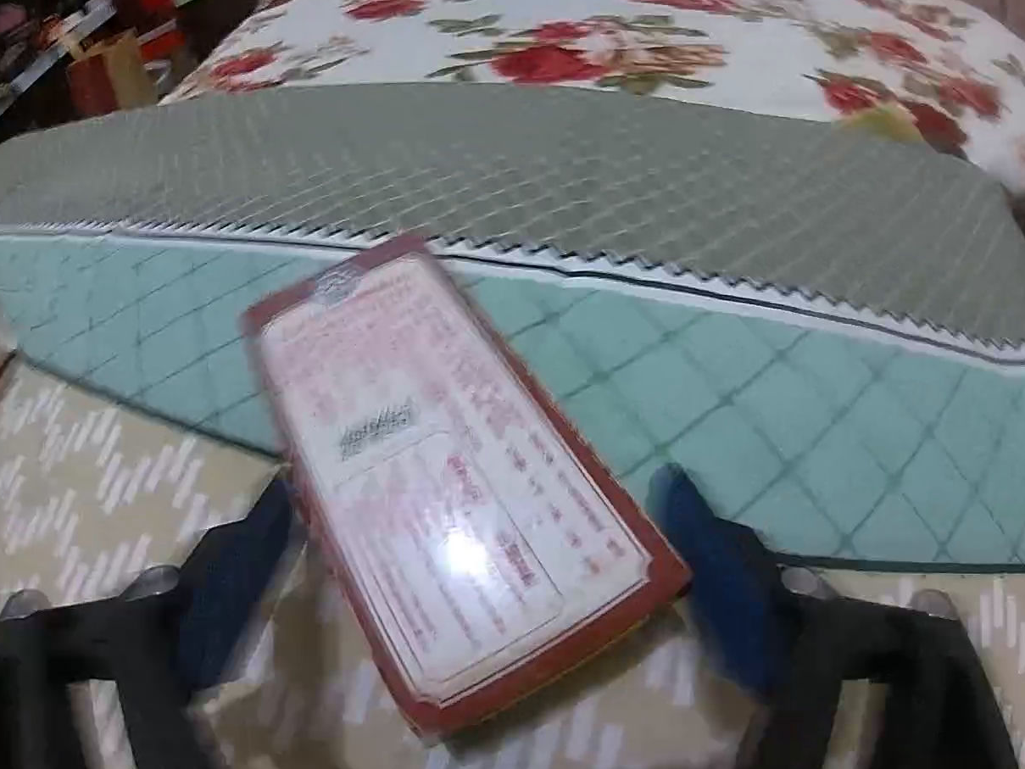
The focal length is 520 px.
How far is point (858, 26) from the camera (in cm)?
46.8
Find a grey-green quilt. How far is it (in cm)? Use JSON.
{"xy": [479, 167], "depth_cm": 21.9}
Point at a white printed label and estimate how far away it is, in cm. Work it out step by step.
Pixel: (454, 481)
Opposite edges: (331, 531), (534, 400)
Span in pixels = sqrt((534 - 331)^2 + (531 - 400)^2) = 242 px
Actual span ≈ 5.2 cm
Distance from the camera = focal length * actual span / span in pixels = 520 * 5.2 / 242 = 11.2 cm
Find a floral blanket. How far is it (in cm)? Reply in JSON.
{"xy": [606, 14], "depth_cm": 50.5}
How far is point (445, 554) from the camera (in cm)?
9.6
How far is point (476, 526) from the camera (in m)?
0.099
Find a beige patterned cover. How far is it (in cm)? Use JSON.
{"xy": [55, 481], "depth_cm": 13.9}
